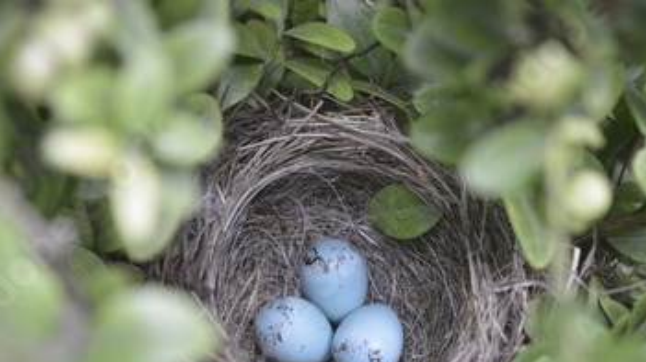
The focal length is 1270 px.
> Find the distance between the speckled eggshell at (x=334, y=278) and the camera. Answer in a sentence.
The speckled eggshell at (x=334, y=278) sits about 30.9 centimeters away.
